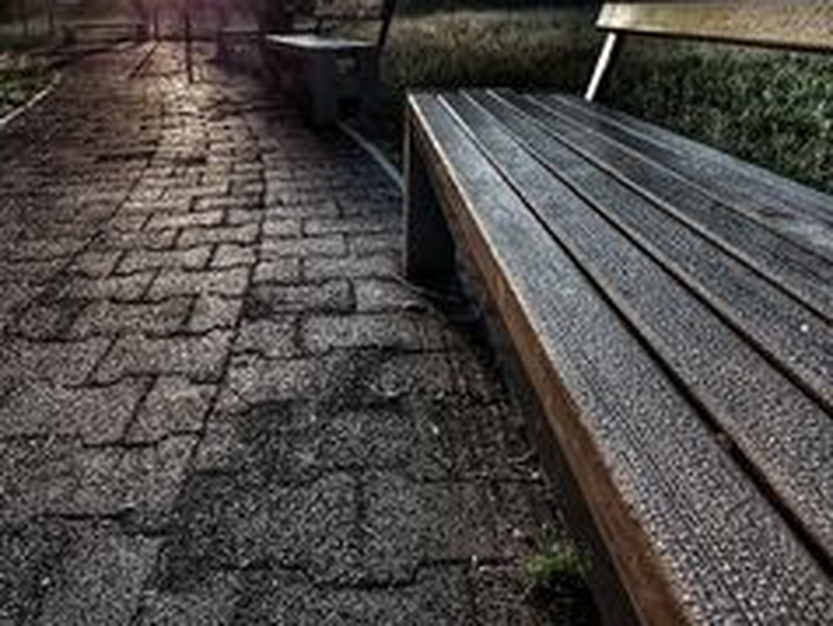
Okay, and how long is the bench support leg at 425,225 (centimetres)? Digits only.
42
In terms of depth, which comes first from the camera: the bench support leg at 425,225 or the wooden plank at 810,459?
wooden plank
